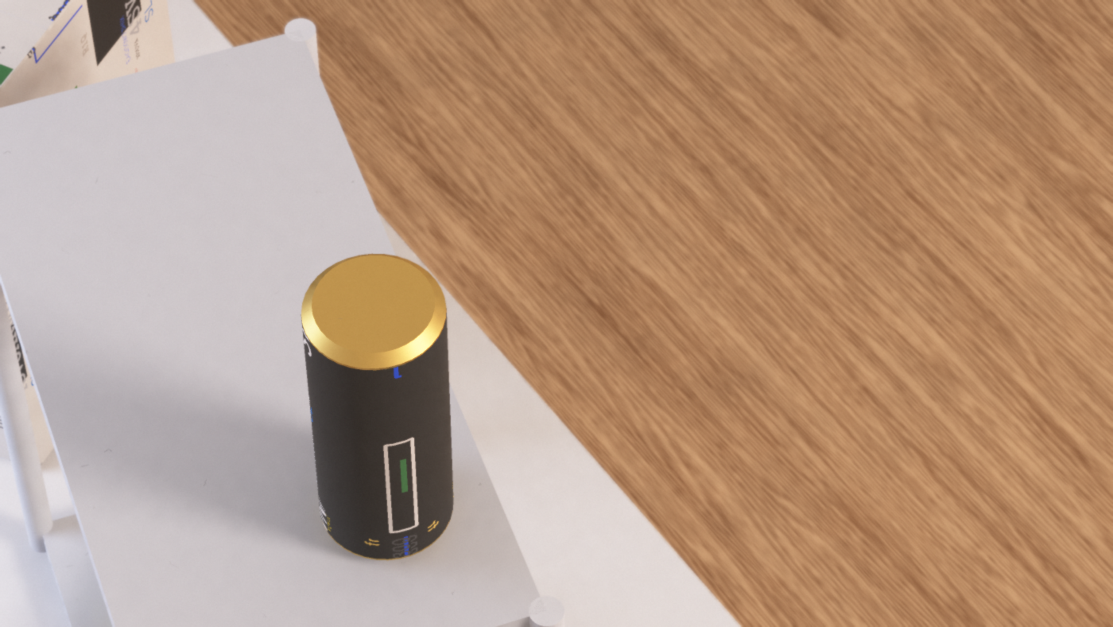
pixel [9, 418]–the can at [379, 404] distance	0.4 meters
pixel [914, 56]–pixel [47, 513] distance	1.2 meters
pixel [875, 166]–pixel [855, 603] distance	0.4 meters
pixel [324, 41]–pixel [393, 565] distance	1.5 meters
